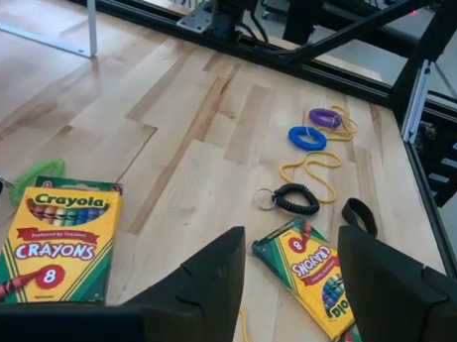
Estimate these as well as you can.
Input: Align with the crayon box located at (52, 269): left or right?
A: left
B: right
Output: A
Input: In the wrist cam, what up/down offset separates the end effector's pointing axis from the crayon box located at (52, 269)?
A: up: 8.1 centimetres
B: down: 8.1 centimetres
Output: B
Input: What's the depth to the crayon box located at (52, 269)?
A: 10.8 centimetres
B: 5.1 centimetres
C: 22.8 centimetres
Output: C
